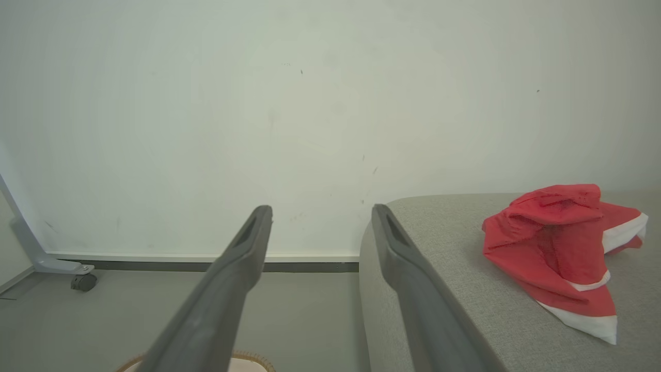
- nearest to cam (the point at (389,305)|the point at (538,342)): point at (538,342)
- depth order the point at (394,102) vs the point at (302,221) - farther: point at (302,221)
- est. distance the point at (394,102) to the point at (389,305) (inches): 18.1
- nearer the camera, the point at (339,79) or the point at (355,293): point at (339,79)
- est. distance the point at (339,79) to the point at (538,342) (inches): 22.8
